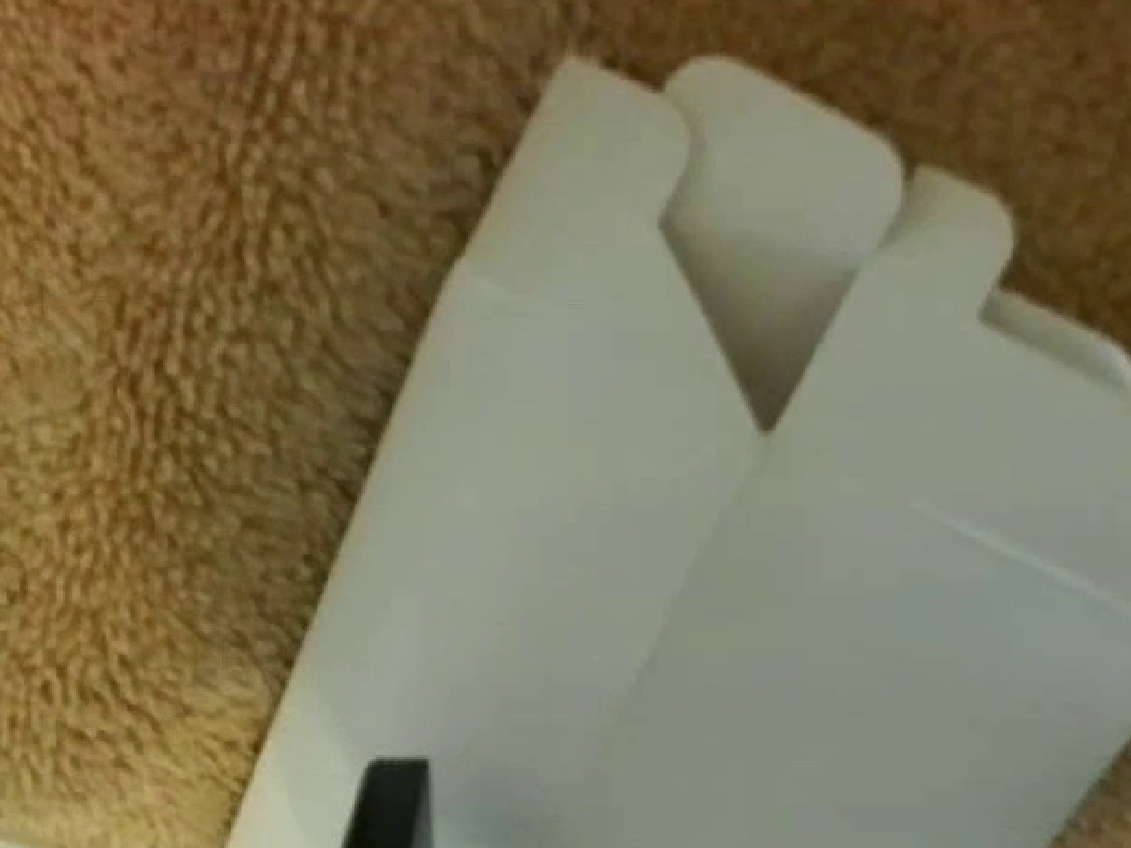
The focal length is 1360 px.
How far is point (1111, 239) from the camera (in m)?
0.149
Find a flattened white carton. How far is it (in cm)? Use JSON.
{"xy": [743, 685], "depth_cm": 14.8}
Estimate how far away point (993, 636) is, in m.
0.144
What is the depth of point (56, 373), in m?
0.164
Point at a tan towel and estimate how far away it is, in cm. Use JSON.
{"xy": [2, 410], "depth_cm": 16.7}
